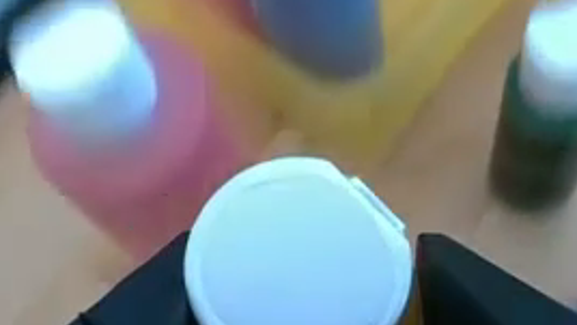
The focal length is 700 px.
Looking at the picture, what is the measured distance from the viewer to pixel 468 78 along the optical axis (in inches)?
12.47

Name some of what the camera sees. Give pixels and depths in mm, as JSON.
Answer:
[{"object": "white-capped yellow paint bottle", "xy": [300, 285], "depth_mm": 83}]

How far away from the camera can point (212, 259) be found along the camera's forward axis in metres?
0.085

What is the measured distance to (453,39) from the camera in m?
0.299

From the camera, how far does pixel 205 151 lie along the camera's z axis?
175 millimetres

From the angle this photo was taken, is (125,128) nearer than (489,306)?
No

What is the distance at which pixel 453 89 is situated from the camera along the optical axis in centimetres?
31.6

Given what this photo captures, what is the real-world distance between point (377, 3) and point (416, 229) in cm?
9.2

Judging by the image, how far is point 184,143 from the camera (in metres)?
0.168

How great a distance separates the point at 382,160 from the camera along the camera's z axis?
30.6 cm

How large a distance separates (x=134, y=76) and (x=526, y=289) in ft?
0.328

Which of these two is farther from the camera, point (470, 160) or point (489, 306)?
point (470, 160)

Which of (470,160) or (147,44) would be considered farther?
(470,160)

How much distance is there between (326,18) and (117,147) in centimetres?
11.3

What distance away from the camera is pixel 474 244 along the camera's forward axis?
283 mm

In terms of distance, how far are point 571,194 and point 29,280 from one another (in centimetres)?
23.1

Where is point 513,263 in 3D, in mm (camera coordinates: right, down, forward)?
(86, 39, 277)

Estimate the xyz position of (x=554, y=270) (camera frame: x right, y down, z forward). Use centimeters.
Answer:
(10.1, 4.1, 27.3)
